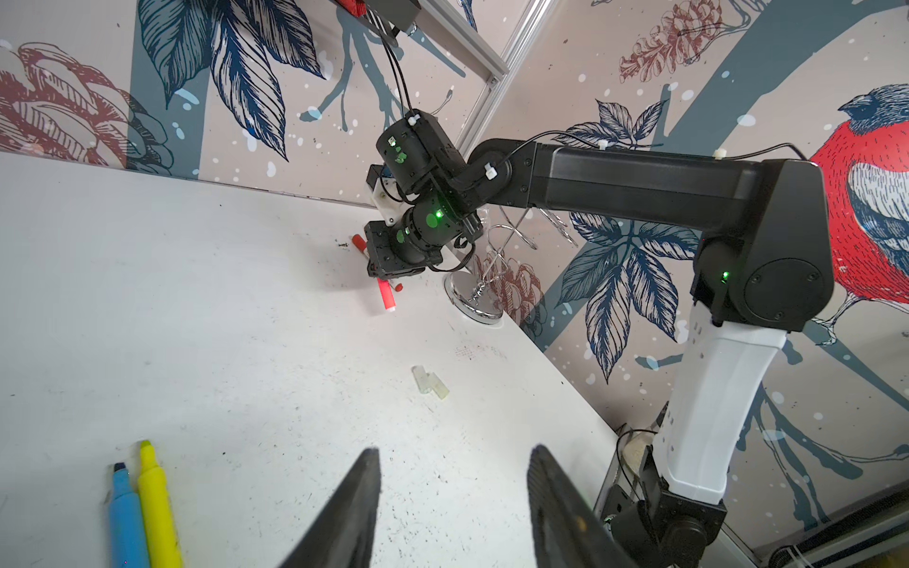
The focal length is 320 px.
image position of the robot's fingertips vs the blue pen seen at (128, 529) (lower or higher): Higher
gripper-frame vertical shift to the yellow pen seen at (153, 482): Down: 5in
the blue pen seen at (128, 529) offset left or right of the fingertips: Left: 8in
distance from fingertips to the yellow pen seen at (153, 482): 10in
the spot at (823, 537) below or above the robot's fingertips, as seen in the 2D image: Below
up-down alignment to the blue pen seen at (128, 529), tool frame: Down: 6in
